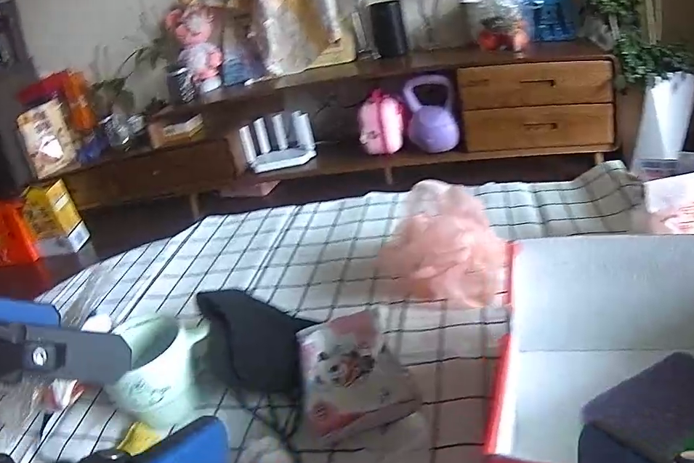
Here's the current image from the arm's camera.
### If you removed whichever of the mint mug or the panda-print packet at 358,386 is further right in the image, which would remain?
the mint mug

### Taking horizontal pixel position as a number rising toward the right, does the panda-print packet at 358,386 score higher than the mint mug?
yes

### Would the box at 600,307 mostly fit inside a crop of the image's left half?
no

### To set a sponge in the opposite half of the image from the part of the wooden sideboard at 544,101, should the robot put it in the left or right half?
left

